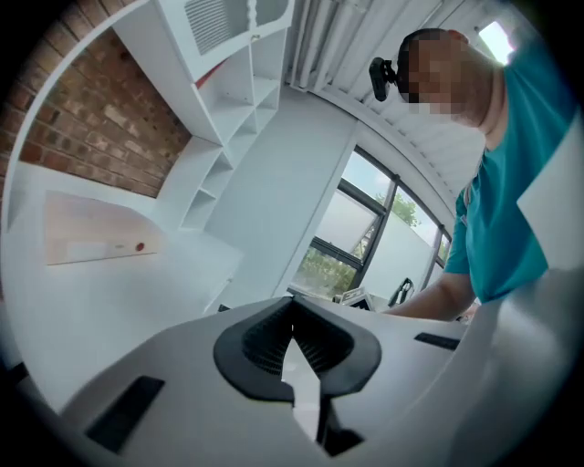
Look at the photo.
pixel x=235, y=164 distance to camera (m): 0.90
pixel x=175, y=293 distance from lens (m): 0.25
range pixel x=328, y=126 to pixel x=310, y=284 (m): 1.99
pixel x=401, y=279 farther than pixel x=328, y=126 by (m): 0.57
pixel x=252, y=173 camera depth (m): 1.24
pixel x=401, y=279 to pixel x=313, y=162 straight line (m): 2.36
closer one (pixel x=310, y=284, pixel x=313, y=162): pixel x=313, y=162
